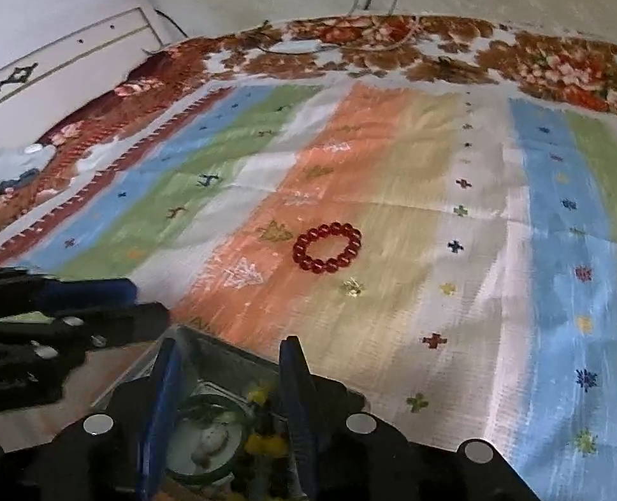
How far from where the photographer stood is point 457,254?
1.201 feet

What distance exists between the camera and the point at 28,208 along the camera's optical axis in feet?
1.824

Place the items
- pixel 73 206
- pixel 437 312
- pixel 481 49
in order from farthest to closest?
pixel 481 49, pixel 73 206, pixel 437 312

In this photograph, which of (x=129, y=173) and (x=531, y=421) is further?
(x=129, y=173)

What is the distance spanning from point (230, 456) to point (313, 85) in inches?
29.46

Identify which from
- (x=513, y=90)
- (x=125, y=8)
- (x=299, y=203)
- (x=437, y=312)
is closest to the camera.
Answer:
(x=437, y=312)

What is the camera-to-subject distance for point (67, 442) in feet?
0.205

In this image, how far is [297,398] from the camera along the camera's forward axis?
9.3cm

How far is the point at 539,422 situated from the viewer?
227 mm

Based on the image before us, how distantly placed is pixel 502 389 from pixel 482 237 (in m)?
0.175

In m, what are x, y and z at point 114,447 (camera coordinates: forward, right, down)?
(0.067, -0.039, 0.042)

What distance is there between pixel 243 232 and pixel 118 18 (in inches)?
45.56

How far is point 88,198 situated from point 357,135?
0.443 m

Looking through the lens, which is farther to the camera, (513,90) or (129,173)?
(513,90)

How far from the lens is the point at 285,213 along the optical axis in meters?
0.455

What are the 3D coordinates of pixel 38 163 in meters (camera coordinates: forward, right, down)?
(0.678, -0.566, -0.194)

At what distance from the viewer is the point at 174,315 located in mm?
342

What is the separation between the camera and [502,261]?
35.0cm

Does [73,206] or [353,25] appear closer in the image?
[73,206]

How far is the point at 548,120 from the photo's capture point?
1.896 ft

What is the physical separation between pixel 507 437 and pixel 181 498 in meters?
0.212

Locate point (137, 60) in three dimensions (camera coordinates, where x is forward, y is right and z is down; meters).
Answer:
(1.136, -0.558, -0.662)

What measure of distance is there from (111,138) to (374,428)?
83.9 centimetres
